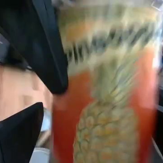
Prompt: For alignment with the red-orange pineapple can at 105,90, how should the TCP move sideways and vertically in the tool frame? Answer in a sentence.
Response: The gripper is lined up with the red-orange pineapple can at 105,90 once it moves 0.3 centimetres right and 2.2 centimetres up.

